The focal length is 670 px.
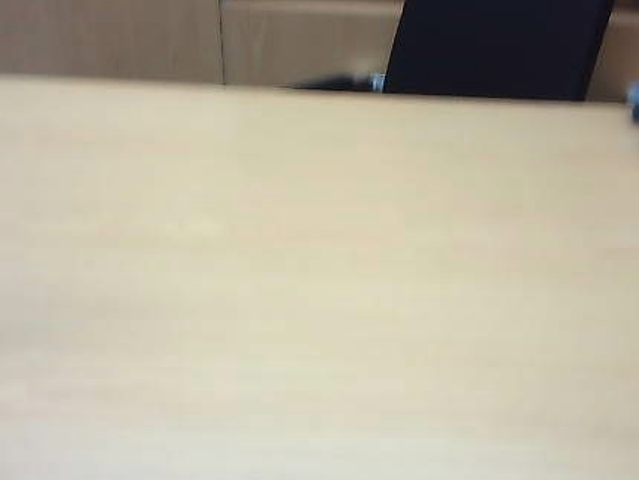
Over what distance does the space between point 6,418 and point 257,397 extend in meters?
0.124

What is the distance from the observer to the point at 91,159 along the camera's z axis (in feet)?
2.240

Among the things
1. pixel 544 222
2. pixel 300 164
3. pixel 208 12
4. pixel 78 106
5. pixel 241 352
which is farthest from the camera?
pixel 208 12

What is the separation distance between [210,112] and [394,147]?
0.243 m

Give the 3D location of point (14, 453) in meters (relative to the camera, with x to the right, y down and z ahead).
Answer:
(-0.142, 0.100, 0.325)

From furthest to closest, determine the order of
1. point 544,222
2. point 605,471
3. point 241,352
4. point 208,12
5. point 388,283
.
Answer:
point 208,12, point 544,222, point 388,283, point 241,352, point 605,471

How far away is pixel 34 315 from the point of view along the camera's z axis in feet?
1.424

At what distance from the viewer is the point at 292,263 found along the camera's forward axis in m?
0.502

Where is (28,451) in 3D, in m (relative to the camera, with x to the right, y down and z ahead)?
(-0.136, 0.099, 0.327)

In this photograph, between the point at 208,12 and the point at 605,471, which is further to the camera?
the point at 208,12

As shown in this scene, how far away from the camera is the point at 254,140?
753 millimetres

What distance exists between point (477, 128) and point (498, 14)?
0.480 meters

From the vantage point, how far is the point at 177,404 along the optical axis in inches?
14.10

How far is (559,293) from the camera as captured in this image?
47.1 centimetres

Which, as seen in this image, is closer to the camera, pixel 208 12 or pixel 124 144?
pixel 124 144

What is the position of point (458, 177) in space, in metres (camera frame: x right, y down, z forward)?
(0.138, -0.062, 0.666)

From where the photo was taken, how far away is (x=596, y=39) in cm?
112.4

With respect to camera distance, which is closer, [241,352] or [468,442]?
[468,442]

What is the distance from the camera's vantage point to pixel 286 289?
0.469 meters

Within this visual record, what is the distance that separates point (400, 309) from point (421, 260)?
0.248 feet

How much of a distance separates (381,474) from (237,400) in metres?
0.091

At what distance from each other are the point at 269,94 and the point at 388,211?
0.400m

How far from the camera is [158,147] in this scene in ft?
2.360
